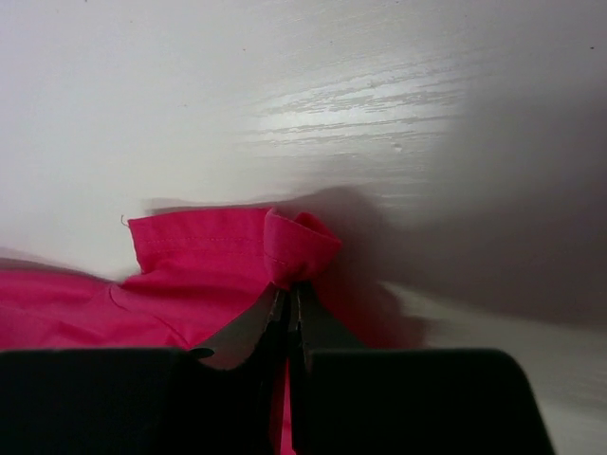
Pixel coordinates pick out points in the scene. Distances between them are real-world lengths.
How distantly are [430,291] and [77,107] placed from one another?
20.8 cm

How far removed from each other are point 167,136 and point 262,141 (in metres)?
0.056

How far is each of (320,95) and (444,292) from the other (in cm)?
8.3

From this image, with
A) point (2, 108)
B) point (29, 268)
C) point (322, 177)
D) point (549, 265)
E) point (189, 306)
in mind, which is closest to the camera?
point (549, 265)

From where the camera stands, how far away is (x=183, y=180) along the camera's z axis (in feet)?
0.603

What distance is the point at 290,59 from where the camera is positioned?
5.17 inches

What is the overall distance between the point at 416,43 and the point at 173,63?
0.103 m

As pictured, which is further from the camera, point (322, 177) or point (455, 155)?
point (322, 177)

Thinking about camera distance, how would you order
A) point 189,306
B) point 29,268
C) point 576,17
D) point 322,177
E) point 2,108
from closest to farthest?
point 576,17 < point 322,177 < point 189,306 < point 2,108 < point 29,268

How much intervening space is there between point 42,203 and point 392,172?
26.8 centimetres

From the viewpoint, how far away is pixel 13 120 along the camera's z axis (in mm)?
249

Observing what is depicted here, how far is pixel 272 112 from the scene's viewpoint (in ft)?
0.469

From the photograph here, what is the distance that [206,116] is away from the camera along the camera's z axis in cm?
16.1

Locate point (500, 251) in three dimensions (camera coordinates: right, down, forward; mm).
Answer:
(63, 7, 120)

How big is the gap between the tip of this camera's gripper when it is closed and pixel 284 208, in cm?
3.0

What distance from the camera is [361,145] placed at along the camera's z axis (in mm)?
130

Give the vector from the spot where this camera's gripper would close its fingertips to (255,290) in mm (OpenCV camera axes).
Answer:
(-19, 10, 30)

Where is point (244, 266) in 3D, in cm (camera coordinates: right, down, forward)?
(-2.9, 1.7, 17.9)

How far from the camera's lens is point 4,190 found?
0.302 metres

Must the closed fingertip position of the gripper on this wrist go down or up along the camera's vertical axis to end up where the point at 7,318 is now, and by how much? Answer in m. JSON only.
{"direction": "down", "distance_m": 0.057}

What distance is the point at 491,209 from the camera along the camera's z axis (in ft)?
0.382

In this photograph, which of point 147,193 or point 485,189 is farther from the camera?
point 147,193

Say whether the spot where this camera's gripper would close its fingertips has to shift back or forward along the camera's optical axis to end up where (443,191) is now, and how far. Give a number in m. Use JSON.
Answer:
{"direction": "back", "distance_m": 0.027}

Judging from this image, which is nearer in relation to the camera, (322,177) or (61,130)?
(322,177)

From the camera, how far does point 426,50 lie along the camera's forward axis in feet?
0.356

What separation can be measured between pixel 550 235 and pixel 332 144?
7.5cm

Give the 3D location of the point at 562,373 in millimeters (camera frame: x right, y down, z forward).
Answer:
(86, 48, 124)
